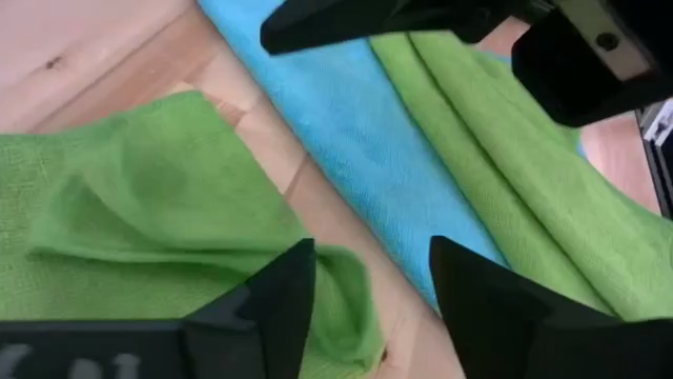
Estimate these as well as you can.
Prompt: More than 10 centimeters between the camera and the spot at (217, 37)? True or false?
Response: True

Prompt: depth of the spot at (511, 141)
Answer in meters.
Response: That's 0.244 meters.

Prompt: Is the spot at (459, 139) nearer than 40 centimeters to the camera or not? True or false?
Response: True

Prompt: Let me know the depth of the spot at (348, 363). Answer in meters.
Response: I'd estimate 0.152 meters.

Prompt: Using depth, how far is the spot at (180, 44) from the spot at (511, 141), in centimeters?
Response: Approximately 23.7 centimeters.

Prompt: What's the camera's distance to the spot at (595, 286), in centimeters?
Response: That's 20.0 centimeters.

